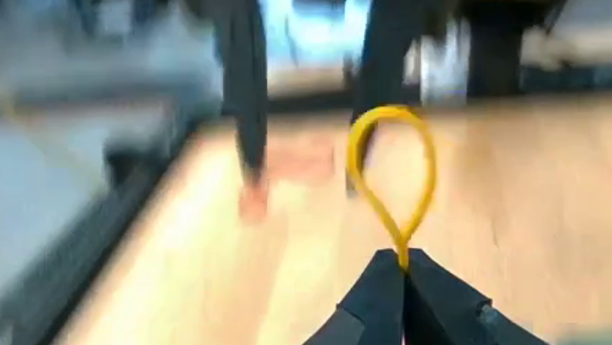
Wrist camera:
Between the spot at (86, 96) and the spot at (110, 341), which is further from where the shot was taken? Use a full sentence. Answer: As for the spot at (110, 341) and the spot at (86, 96), the farther away is the spot at (86, 96).
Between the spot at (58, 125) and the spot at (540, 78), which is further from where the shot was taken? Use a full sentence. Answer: As for the spot at (540, 78) and the spot at (58, 125), the farther away is the spot at (58, 125).
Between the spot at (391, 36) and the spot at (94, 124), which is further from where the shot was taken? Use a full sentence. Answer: As for the spot at (94, 124) and the spot at (391, 36), the farther away is the spot at (94, 124).
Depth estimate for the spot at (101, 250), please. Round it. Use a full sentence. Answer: The spot at (101, 250) appears at a camera distance of 43 centimeters.
